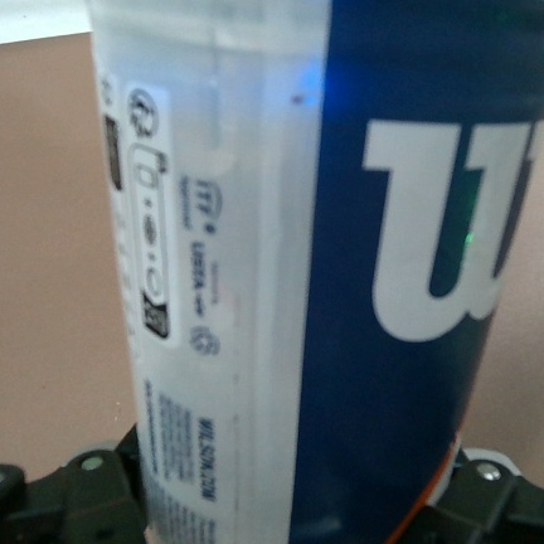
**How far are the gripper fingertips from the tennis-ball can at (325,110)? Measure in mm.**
The tennis-ball can at (325,110) is 133 mm away.

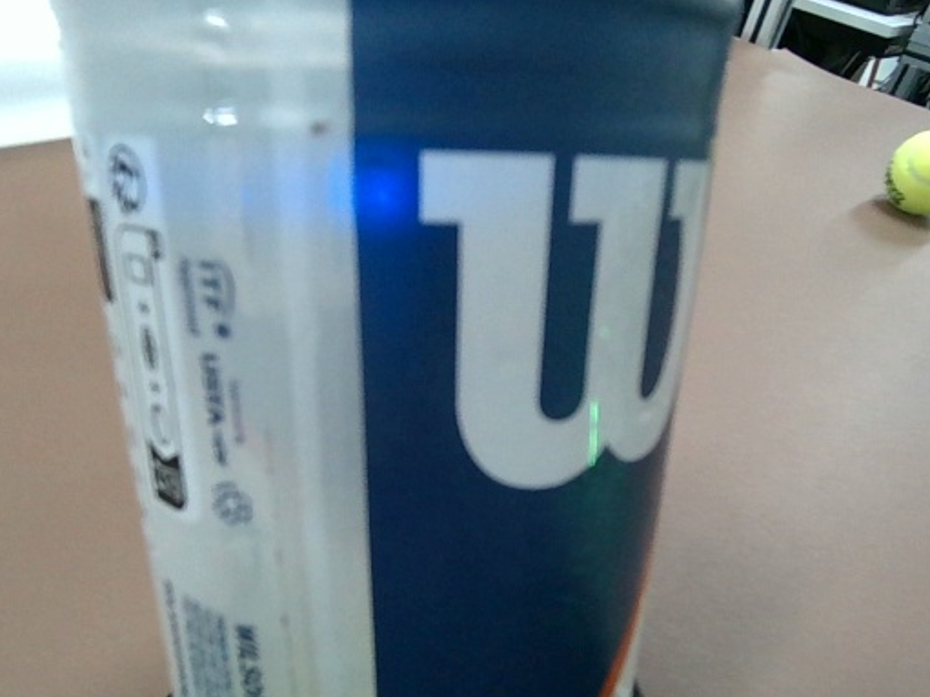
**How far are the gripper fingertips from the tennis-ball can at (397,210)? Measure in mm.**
The tennis-ball can at (397,210) is 129 mm away.

